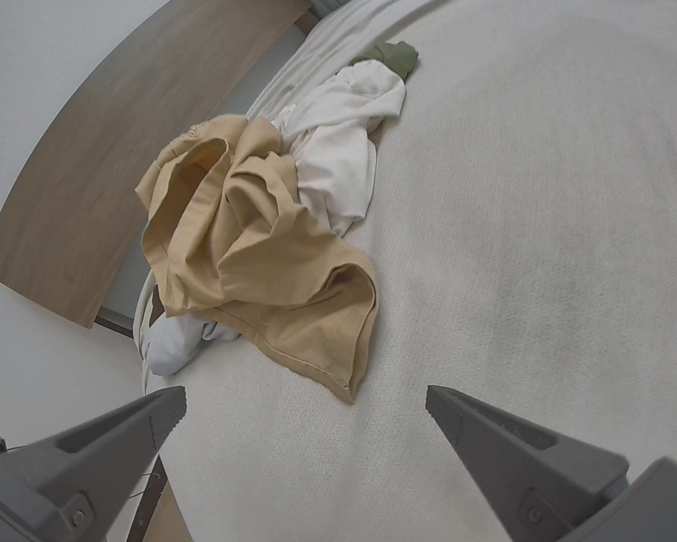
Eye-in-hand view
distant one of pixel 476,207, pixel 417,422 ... pixel 476,207
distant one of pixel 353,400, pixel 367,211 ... pixel 367,211
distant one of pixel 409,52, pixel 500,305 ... pixel 409,52
